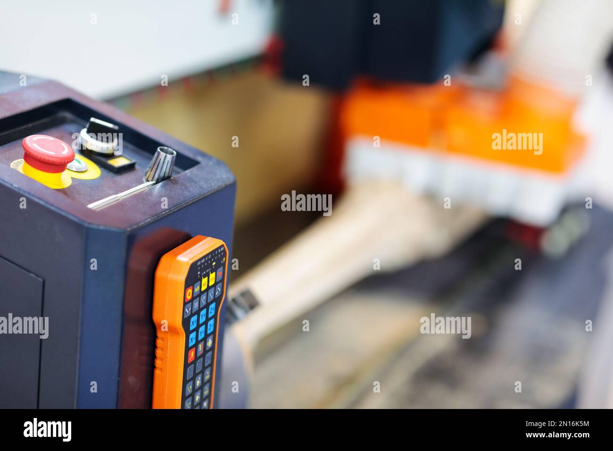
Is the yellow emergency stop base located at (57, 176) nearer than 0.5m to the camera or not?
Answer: no
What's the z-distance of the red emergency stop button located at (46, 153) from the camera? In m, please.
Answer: 0.863m
